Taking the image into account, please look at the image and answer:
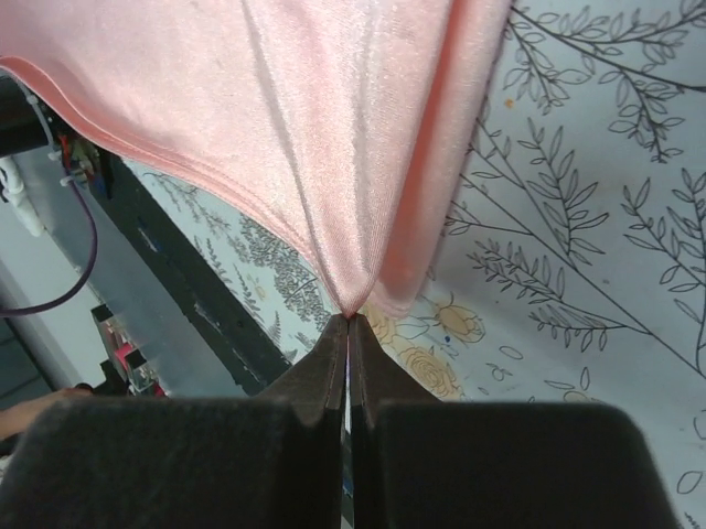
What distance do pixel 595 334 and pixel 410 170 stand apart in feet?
0.24

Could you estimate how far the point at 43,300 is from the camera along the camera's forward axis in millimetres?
2125

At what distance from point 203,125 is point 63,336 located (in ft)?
7.68

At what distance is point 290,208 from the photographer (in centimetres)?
17.4

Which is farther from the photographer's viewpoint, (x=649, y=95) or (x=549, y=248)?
(x=549, y=248)

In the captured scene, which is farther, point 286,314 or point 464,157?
point 286,314

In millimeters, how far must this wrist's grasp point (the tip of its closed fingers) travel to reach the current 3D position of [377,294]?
30

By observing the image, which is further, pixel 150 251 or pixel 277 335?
pixel 150 251

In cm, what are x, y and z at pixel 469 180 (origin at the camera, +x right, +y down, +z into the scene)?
(3.5, -2.7, 13.0)

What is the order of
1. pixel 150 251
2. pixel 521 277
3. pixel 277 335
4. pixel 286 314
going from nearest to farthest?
1. pixel 521 277
2. pixel 286 314
3. pixel 277 335
4. pixel 150 251

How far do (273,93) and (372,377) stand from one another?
12.2cm

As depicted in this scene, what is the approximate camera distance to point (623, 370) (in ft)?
0.41

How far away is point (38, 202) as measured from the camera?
77.0cm

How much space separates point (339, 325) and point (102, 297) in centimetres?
76.2

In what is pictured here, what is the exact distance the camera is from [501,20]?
102 millimetres

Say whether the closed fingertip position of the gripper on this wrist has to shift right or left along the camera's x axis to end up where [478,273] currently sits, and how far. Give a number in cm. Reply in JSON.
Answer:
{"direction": "right", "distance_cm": 4.3}

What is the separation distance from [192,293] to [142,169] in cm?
11.1

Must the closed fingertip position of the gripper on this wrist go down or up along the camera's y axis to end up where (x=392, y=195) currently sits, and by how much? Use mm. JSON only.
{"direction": "up", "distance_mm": 42}

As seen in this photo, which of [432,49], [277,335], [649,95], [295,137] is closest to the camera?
[649,95]

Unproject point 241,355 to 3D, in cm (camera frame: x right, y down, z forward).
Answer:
(-9.3, 7.1, 35.9)

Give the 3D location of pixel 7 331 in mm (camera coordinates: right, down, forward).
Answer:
(-1608, 288, 1989)

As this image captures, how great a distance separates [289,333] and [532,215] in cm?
18.5

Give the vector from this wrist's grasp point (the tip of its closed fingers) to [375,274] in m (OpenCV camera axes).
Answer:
(0.009, -0.017, -0.001)

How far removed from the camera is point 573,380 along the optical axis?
13.9 centimetres

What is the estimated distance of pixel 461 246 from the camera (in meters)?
0.14

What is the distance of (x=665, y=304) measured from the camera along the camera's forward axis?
10.8 cm

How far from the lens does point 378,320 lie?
198mm
